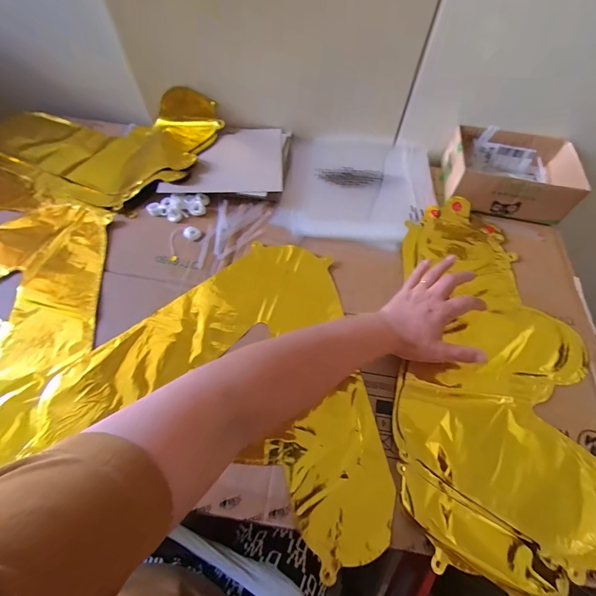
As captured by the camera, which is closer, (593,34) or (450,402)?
(450,402)

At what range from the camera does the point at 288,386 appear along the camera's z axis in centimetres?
26.3

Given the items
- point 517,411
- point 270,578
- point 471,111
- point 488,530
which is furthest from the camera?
point 471,111

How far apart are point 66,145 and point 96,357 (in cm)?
47.3

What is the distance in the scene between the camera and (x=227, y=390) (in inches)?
9.10

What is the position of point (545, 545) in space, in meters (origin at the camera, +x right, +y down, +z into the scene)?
(0.242, 0.242, 0.317)

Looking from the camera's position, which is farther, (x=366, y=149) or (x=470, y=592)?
(x=366, y=149)

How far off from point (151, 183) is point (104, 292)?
0.646 ft

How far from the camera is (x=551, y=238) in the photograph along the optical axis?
0.508 meters

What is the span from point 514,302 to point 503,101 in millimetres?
388

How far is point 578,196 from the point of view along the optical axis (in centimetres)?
46.9

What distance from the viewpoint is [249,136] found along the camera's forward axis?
1.879ft

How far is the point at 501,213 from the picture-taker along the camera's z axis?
526 mm

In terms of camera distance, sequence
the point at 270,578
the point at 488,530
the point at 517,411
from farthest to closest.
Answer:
the point at 270,578, the point at 517,411, the point at 488,530

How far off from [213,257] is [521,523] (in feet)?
1.567

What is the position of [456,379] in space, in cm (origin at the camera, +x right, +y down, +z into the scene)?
(19.4, 9.9, 39.6)

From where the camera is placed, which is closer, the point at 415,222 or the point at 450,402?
the point at 450,402

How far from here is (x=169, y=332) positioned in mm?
412

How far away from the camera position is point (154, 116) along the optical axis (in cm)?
61.7

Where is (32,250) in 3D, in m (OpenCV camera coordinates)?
(-0.387, -0.070, 0.473)

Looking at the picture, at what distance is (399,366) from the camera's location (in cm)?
39.8

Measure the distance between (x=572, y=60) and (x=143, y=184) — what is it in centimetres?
71.5

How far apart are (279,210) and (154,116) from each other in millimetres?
330
